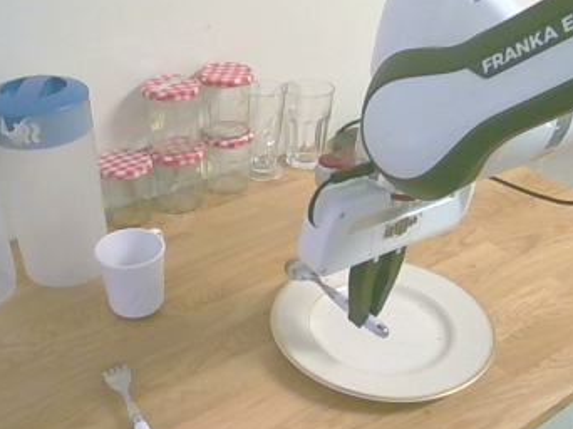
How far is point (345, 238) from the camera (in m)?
0.582
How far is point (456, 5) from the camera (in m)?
0.478
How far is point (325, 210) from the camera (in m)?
0.561
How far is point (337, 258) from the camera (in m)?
0.591
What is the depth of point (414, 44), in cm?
50.0
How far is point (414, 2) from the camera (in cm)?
48.9
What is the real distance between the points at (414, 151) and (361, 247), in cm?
18.7
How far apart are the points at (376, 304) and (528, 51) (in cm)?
36.2
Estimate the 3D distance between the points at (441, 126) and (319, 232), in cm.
18.2
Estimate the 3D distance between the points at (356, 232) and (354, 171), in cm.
5.5
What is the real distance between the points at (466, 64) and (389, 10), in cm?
15.1
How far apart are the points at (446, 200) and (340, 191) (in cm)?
13.7
